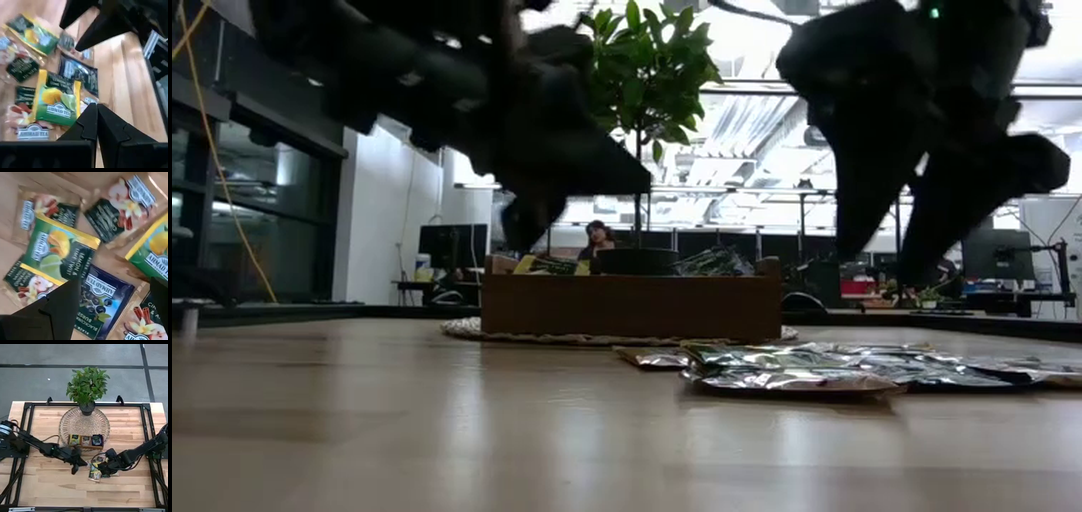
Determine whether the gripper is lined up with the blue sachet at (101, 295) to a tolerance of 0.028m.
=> no
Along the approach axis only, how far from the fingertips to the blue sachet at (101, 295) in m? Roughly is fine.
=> 0.04
